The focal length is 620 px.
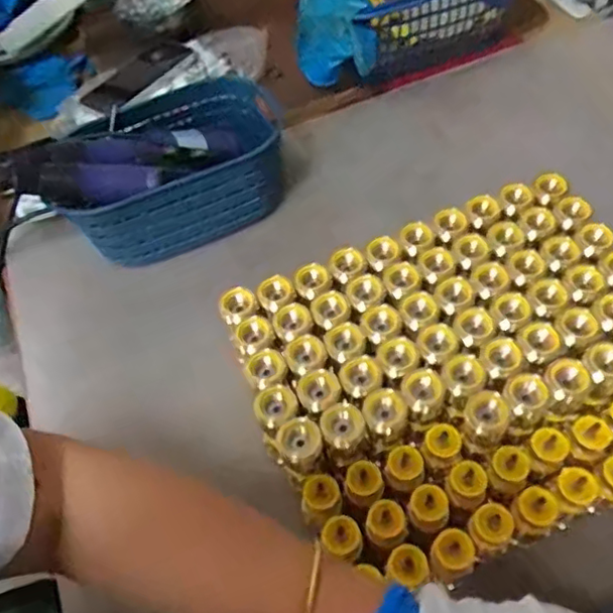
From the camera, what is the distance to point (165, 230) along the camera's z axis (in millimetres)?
584

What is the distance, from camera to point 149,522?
0.326 m

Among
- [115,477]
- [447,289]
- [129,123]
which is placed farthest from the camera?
[129,123]

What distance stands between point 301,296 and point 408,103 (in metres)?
0.345

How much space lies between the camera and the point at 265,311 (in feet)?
1.610

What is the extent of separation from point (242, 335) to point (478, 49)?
489mm

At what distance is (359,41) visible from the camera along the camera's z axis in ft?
2.178

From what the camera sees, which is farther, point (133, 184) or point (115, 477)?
point (133, 184)

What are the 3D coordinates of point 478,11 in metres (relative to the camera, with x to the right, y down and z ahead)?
(0.191, -0.327, 0.683)

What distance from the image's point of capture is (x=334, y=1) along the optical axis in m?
0.673

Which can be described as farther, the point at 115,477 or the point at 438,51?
the point at 438,51

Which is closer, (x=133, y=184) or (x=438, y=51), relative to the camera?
(x=133, y=184)

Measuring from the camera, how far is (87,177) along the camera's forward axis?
1.824 feet

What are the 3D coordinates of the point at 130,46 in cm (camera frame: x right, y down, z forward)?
(-23.8, -35.1, 83.4)

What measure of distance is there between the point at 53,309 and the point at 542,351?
495 mm

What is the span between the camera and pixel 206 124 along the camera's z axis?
0.649 m

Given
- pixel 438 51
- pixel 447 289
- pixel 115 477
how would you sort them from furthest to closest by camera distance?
pixel 438 51, pixel 447 289, pixel 115 477

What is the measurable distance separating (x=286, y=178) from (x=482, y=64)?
1.038 feet

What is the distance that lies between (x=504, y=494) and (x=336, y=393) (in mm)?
140

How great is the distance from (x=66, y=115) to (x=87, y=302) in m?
0.267

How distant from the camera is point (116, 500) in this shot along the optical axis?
326 millimetres

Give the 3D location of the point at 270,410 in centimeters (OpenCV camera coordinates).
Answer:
(-2.6, 7.6, 45.1)

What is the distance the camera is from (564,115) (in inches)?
29.63
